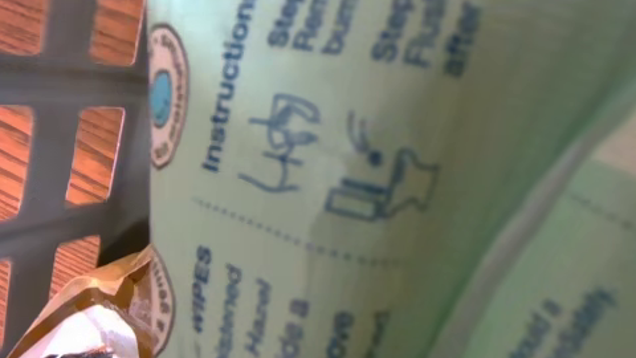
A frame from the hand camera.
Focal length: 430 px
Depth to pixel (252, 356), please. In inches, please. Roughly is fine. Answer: I'd estimate 2 in.
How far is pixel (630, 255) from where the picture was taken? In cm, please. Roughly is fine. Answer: I'd say 4 cm.
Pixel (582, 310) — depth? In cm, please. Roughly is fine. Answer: Somewhere near 4 cm.
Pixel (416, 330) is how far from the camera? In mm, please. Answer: Approximately 53 mm.
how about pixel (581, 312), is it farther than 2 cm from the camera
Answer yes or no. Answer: yes
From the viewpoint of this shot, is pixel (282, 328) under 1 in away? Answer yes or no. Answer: no
